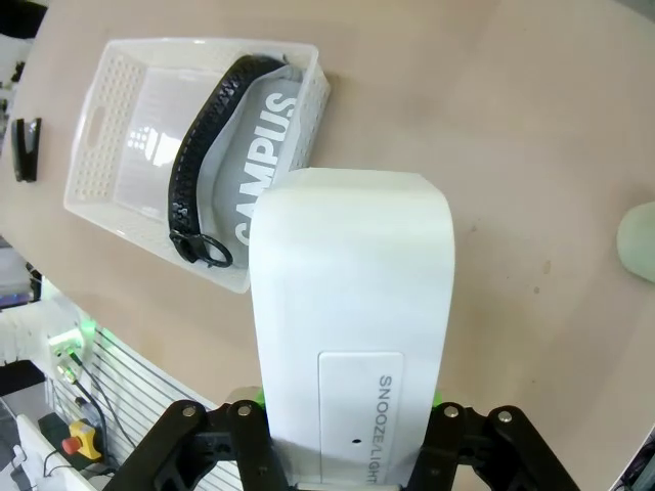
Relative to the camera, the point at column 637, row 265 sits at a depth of 10 inches.
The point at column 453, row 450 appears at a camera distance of 3 inches.
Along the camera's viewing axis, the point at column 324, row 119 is 14 inches out.
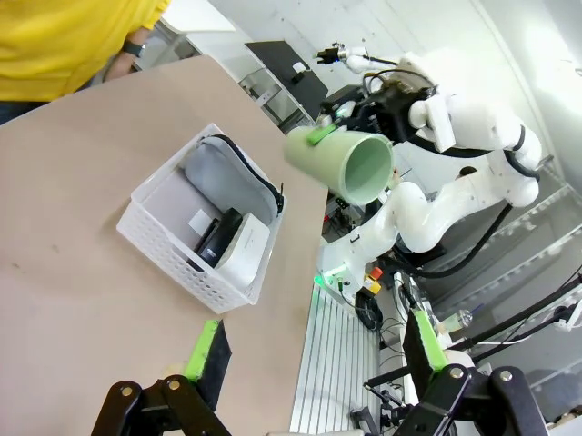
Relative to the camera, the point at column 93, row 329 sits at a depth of 12 inches.
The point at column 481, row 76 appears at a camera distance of 93 inches.
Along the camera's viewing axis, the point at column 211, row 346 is 5 inches out.
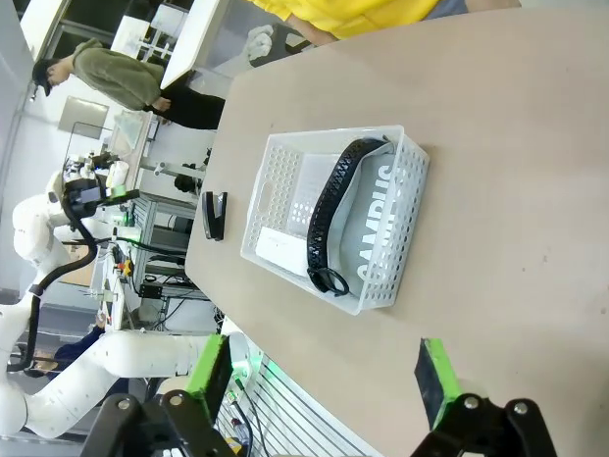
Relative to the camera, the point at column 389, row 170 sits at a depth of 16 inches.
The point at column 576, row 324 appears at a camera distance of 10 inches.
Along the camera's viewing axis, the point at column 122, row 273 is 89 inches out.
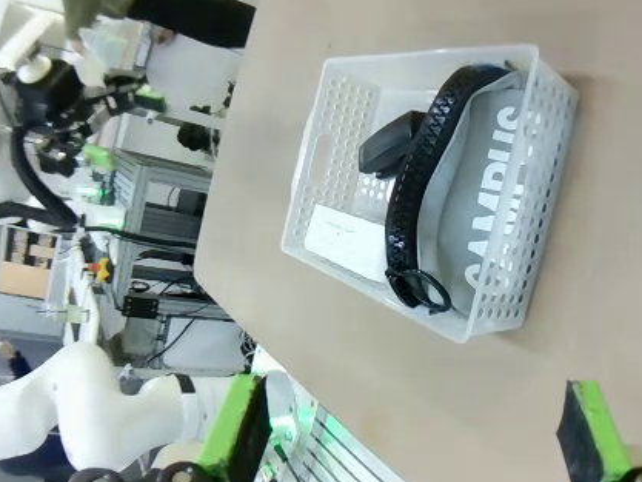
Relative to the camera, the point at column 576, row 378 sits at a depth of 14 inches.
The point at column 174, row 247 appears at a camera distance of 92 inches.
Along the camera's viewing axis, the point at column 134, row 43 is 81 inches out.
